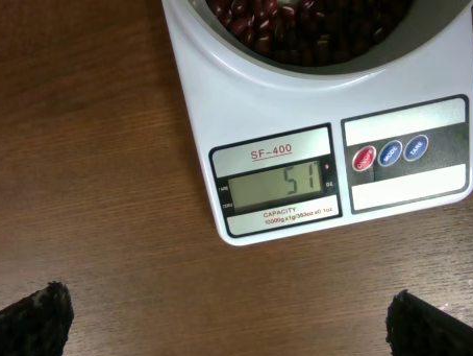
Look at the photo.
| the red button separation from fingertips | 12.9 centimetres |
| shift to point the gripper at the white scale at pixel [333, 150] | 5.5 centimetres right, 0.9 centimetres up |
| gripper advance needed to reach the white scale | 10.7 centimetres |
